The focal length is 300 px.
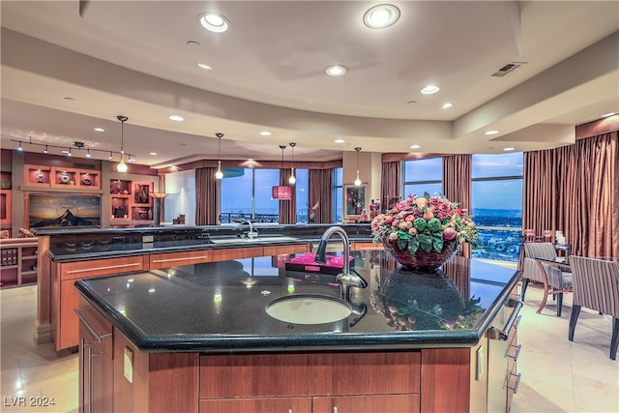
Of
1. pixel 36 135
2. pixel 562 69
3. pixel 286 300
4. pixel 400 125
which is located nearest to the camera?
pixel 286 300

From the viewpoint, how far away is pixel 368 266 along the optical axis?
7.46 feet

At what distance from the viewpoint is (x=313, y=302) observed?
1505 millimetres

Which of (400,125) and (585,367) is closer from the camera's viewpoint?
(585,367)

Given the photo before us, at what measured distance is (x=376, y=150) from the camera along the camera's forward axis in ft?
17.1

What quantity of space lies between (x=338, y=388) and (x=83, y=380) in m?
1.41

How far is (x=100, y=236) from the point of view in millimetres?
3445

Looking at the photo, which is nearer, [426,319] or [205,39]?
[426,319]

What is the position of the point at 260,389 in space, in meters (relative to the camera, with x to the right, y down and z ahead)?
(-0.16, 0.59, 0.97)

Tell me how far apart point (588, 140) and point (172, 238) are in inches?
264

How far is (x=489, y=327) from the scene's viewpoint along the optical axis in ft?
3.94

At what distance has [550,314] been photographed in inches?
157

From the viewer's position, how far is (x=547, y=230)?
538 centimetres

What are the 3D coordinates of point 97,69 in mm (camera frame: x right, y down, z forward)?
(-1838, -1189, 2582)

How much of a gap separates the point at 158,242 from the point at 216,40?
9.00 feet

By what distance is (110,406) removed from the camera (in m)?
1.23

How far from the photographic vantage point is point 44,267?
3000 millimetres

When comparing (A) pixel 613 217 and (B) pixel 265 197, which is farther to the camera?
(B) pixel 265 197

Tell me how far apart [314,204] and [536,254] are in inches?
203

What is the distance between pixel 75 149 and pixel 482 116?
28.1 ft

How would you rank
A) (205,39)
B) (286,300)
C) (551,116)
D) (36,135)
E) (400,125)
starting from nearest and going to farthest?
(286,300), (205,39), (551,116), (400,125), (36,135)

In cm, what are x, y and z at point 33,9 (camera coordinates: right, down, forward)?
(-177, -127, 192)

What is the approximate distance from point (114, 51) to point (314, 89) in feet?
5.66
